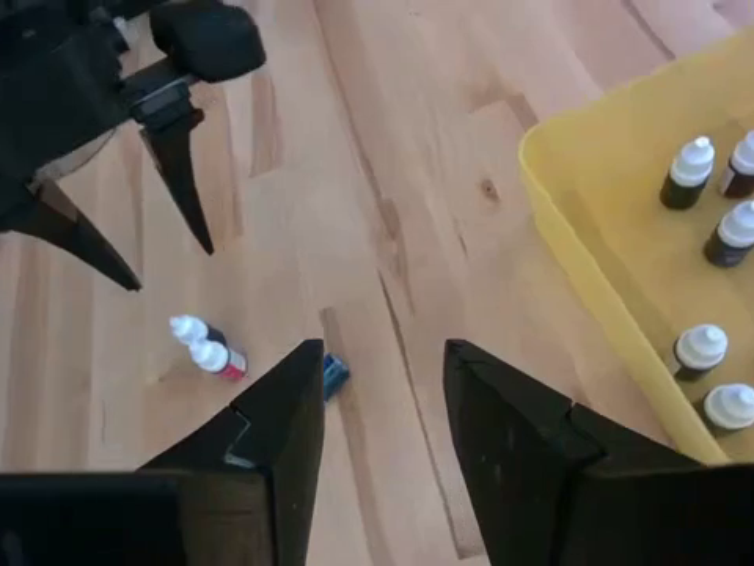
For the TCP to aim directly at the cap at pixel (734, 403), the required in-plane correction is 15 centimetres right and 7 centimetres down.
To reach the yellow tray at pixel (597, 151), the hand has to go right.
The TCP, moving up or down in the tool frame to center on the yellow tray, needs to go 2 centimetres up.
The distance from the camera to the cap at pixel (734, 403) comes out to 21 centimetres.
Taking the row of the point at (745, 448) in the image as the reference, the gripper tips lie above it.
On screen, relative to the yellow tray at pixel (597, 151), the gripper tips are lower.
